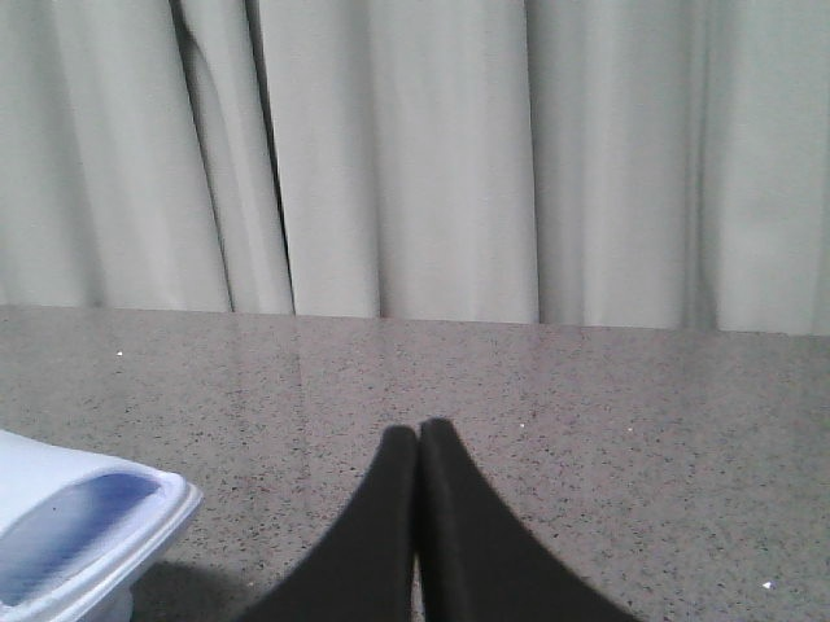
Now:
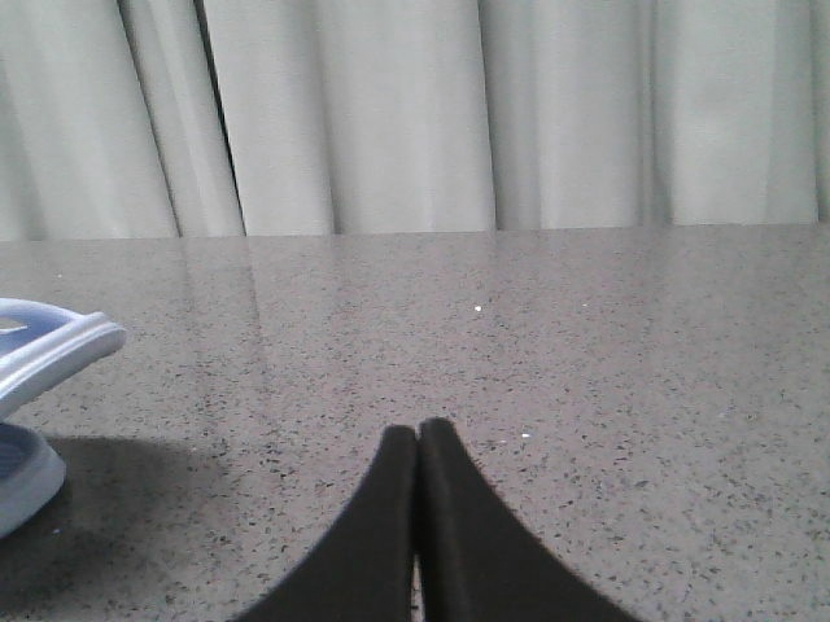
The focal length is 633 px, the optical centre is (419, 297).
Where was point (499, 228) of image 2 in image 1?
[542, 322]
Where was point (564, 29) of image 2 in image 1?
[614, 139]
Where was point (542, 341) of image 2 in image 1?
[588, 472]
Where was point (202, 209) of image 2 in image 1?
[255, 286]
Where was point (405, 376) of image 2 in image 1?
hidden
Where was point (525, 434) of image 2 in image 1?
hidden
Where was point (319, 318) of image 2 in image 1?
[367, 424]
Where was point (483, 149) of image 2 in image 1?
[529, 246]
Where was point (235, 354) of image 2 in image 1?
[287, 465]
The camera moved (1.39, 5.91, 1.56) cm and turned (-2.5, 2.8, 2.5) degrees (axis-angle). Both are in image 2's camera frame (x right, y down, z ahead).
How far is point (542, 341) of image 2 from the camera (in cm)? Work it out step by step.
In image 1: (588, 472)
Lens distortion: small
With the camera's turn undone = (588, 472) rotated by (2.5, -2.8, -2.5) degrees = (560, 434)
Parallax in y = 434 - 341 = 93 px
Pixels from centre = 434 - 297 = 137 px
Depth = (focal length × move down - pixels from centre × move ahead) / parallax = (633 × 5.91 - 137 × 1.56) / 93 = (3741.03 - 213.72) / 93 = 3527.31 / 93 = 37.9 cm
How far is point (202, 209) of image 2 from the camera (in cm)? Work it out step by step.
In image 1: (255, 286)
Lens distortion: small
With the camera's turn undone = (255, 286) rotated by (2.5, -2.8, -2.5) degrees = (220, 266)
Parallax in y = 266 - 209 = 57 px
Pixels from centre = 266 - 297 = -31 px
Depth = (focal length × move down - pixels from centre × move ahead) / parallax = (633 × 5.91 - (-31) × 1.56) / 57 = (3741.03 - (-48.36)) / 57 = 3789.39 / 57 = 66.5 cm
